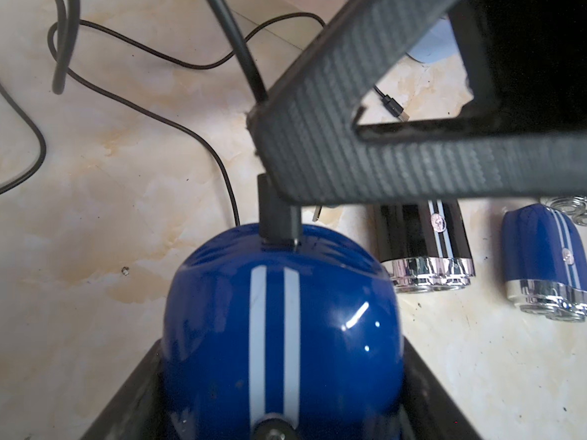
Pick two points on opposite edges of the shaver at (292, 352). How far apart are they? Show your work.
Real size ≈ 5.2 cm
Endpoints: (160, 352), (403, 352)
Size in pixels = 403 - 160 = 243 px
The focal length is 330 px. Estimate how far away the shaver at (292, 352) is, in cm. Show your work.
Depth = focal length × real size / size in pixels = 330 × 5.2 / 243 = 7.1 cm
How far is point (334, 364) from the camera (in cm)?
6.4
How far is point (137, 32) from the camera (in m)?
0.20
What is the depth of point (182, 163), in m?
0.19
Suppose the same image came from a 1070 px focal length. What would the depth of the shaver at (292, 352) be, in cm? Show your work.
Depth = focal length × real size / size in pixels = 1070 × 5.2 / 243 = 22.9 cm
